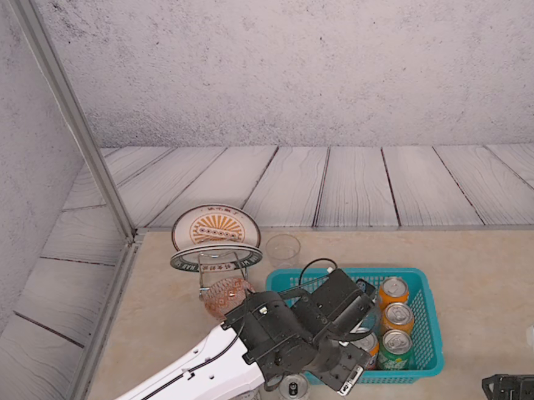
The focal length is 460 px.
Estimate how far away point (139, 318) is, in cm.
106.2
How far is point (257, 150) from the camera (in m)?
1.085
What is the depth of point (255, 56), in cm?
92.1
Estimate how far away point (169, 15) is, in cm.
86.4
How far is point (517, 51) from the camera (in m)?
0.916
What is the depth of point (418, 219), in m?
1.256
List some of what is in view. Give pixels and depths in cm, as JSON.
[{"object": "clear drinking glass", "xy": [283, 249], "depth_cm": 113.5}, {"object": "metal wire plate rack", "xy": [238, 267], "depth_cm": 107.3}, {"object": "upright plate with sunburst", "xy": [206, 224], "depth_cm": 103.1}, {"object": "green soda can", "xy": [396, 348], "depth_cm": 87.5}, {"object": "green rimmed flat plate", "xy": [214, 257], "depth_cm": 99.7}]
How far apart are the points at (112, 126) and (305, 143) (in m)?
0.438
